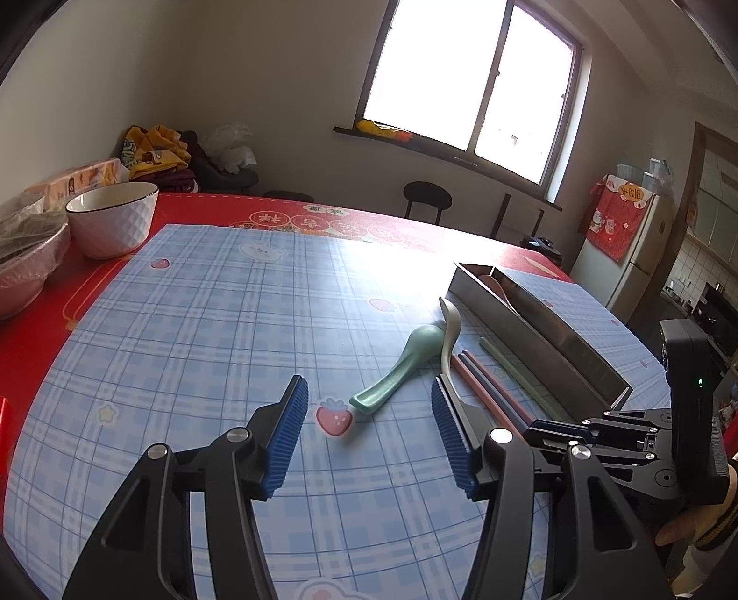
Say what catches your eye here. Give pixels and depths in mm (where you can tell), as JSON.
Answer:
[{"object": "stool", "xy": [428, 201], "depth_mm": 1333}, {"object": "covered bowl", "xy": [24, 256]}, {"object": "fridge", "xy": [631, 256]}, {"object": "white bowl", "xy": [113, 217]}, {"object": "green spoon", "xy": [408, 360], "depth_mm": 235}, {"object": "cream spoon", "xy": [451, 326], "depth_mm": 269}]

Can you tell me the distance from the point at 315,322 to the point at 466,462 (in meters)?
0.213

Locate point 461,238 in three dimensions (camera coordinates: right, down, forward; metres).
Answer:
(0.228, -0.153, 0.677)

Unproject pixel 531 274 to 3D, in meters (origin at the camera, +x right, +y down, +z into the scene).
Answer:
(0.384, -0.063, 0.602)

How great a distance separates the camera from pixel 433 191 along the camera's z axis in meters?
1.311

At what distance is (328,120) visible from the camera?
1099 millimetres

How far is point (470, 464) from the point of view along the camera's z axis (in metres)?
0.067

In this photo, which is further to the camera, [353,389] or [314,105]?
[314,105]

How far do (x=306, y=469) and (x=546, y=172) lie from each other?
7.082ft

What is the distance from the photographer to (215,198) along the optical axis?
0.521 metres

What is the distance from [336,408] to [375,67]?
4.867ft

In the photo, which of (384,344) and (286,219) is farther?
(286,219)

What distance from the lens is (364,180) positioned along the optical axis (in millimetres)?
1290

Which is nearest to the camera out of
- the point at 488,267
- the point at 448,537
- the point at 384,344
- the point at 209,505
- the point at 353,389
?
the point at 209,505

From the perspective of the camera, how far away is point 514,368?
26.5 centimetres

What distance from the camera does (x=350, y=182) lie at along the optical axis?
1279mm

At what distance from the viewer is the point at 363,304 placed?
311 mm

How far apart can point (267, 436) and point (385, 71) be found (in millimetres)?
1591
